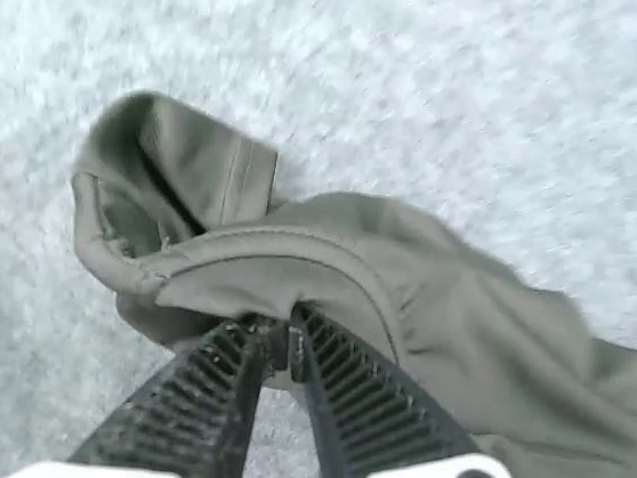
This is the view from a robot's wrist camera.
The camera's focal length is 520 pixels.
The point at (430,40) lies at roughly 23.8 cm from the camera.
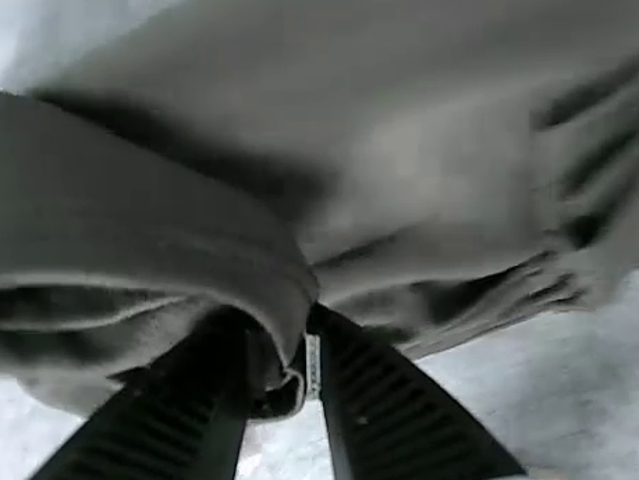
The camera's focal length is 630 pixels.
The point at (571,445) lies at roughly 26.7 cm from the camera.
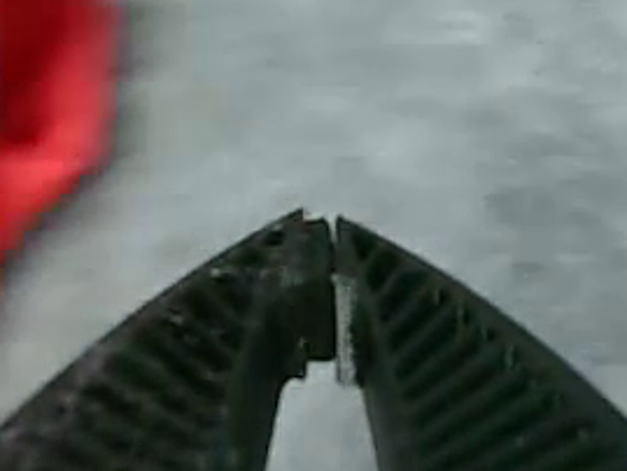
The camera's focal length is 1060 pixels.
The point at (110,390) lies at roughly 10.3 cm from the camera.
